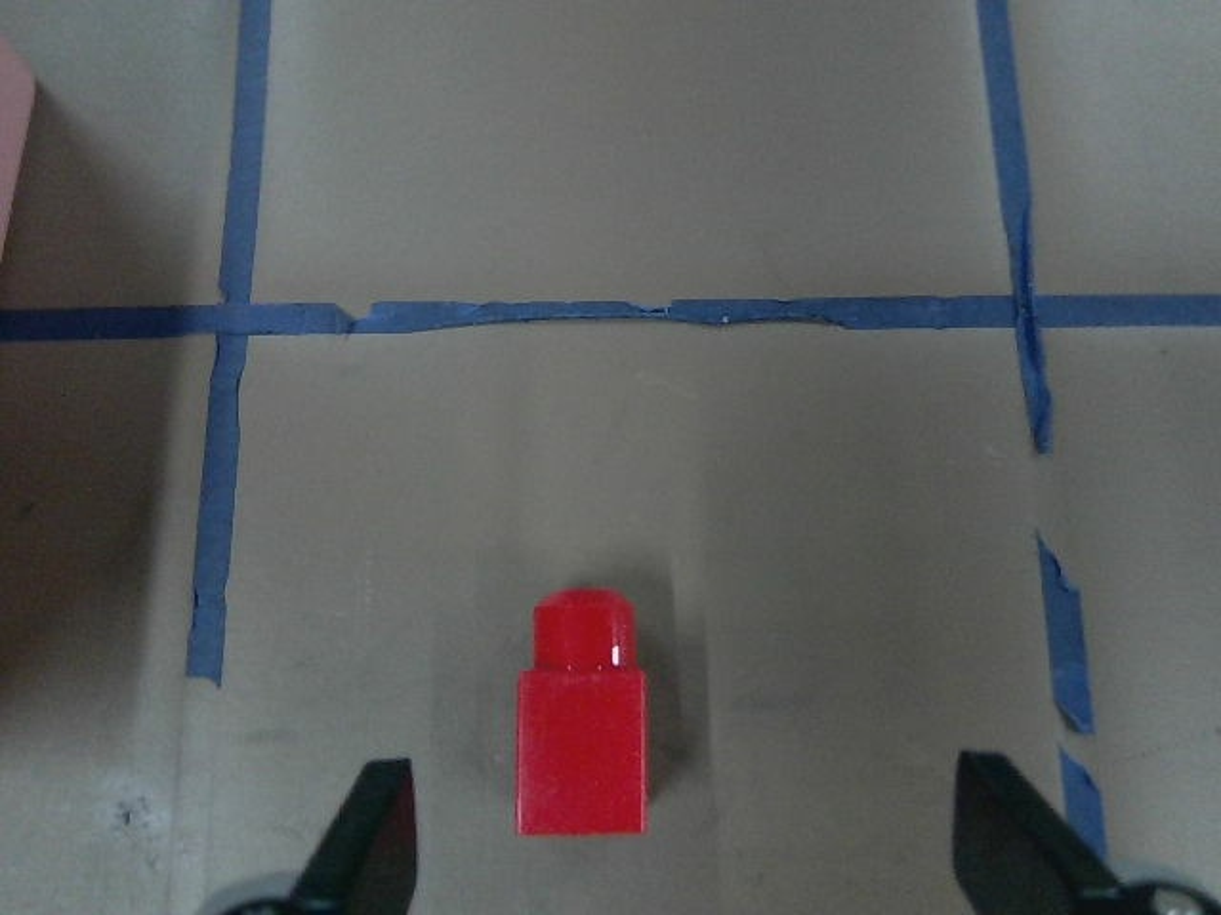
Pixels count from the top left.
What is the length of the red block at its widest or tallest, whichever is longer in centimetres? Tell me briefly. Best guess, 5.7 centimeters.
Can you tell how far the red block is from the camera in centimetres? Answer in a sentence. The camera is 21.1 centimeters from the red block.
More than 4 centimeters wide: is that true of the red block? No.
